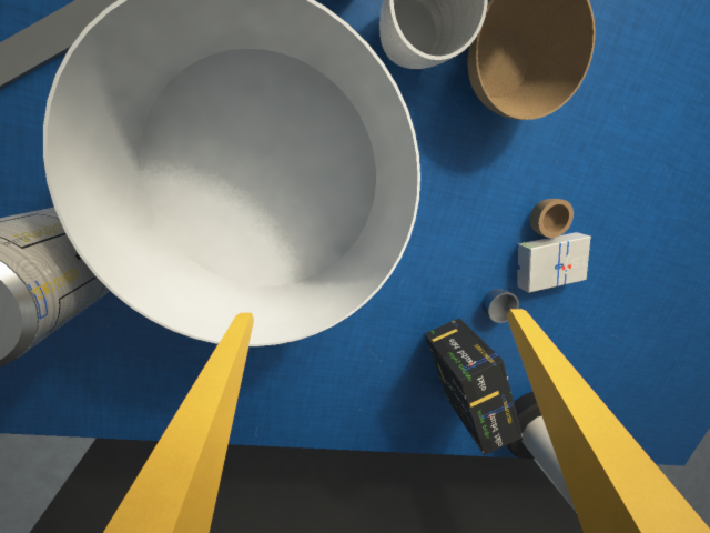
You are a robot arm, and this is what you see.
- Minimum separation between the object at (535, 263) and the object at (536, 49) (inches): 4.7
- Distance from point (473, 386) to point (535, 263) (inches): 5.3
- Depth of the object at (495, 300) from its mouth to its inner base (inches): 0.5
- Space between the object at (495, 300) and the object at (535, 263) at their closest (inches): 0.4
